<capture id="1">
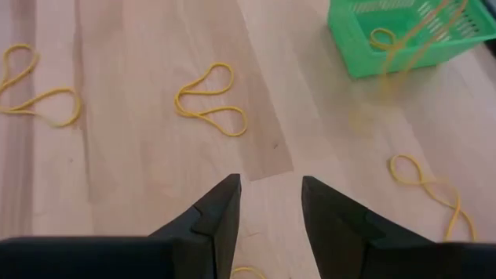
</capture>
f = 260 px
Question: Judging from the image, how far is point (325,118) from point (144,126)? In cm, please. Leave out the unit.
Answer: 19

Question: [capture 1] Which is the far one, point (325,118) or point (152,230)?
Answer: point (325,118)

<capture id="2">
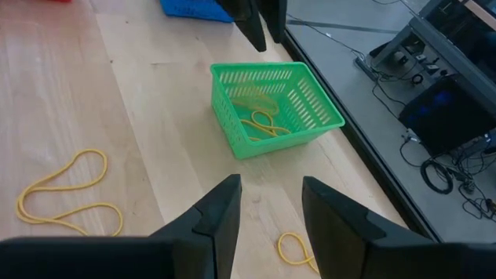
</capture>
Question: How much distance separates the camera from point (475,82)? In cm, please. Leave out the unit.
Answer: 190

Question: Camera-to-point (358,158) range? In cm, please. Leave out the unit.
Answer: 39

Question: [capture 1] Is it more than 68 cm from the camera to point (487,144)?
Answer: Nope.

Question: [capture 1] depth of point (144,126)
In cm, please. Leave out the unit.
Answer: 25

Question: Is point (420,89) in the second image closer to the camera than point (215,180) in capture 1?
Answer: Nope.

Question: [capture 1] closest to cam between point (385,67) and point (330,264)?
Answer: point (330,264)

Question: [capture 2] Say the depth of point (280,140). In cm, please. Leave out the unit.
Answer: 27

